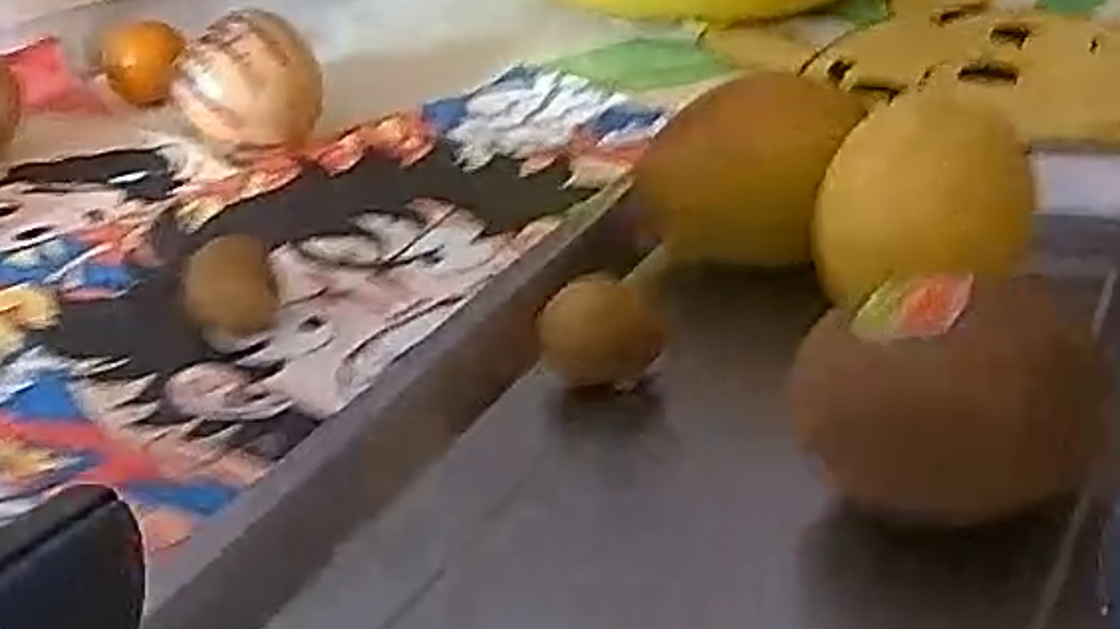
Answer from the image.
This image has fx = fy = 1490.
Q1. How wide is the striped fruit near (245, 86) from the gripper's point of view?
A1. about 5.1cm

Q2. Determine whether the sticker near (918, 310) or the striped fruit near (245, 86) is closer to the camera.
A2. the sticker

